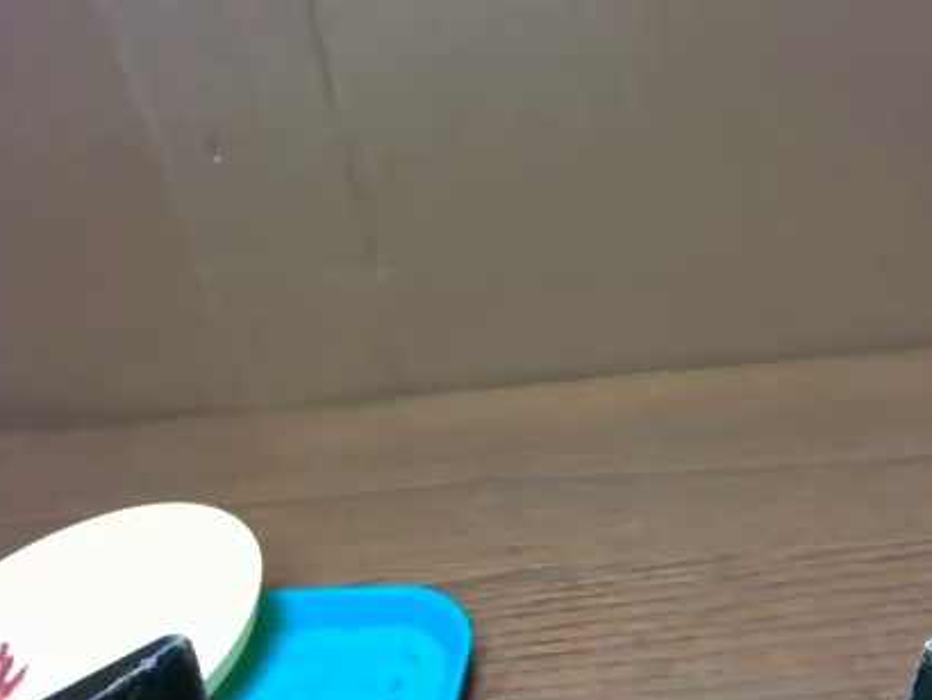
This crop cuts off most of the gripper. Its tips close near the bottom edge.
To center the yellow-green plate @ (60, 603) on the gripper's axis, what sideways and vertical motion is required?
left by 276 mm; down by 198 mm
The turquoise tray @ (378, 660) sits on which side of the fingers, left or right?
left
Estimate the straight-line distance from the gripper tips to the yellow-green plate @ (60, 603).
~422 mm
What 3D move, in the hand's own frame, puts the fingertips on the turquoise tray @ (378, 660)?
left by 86 mm; down by 190 mm; forward by 202 mm
